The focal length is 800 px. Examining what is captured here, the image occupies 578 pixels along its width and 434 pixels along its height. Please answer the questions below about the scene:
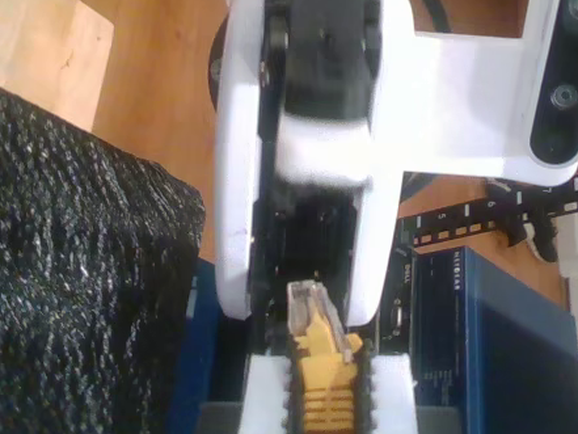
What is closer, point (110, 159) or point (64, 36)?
point (110, 159)

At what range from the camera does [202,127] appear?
1.991 m

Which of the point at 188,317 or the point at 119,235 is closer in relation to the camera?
the point at 119,235

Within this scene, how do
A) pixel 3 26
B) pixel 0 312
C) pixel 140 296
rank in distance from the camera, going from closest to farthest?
pixel 0 312 < pixel 140 296 < pixel 3 26

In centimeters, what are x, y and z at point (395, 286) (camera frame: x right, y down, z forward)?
(8.4, 5.5, 63.2)

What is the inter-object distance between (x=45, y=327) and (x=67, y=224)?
0.075 metres

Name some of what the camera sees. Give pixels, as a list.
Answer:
- yellow strain-relief boot (325, 370)
- yellow cable (325, 417)

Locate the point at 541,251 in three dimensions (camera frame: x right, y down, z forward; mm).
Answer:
(1121, 152, 3491)

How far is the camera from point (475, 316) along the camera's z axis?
0.599m

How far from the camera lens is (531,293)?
687mm

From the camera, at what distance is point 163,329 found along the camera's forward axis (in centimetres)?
65.8

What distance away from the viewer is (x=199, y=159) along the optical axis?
6.436 ft

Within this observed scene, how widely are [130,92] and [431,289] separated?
1344mm

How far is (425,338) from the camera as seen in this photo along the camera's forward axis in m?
0.601

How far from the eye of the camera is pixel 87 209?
61.0 centimetres

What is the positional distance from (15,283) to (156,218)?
13.8cm

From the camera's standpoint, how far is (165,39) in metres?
1.949

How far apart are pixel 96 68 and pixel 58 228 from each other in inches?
9.49
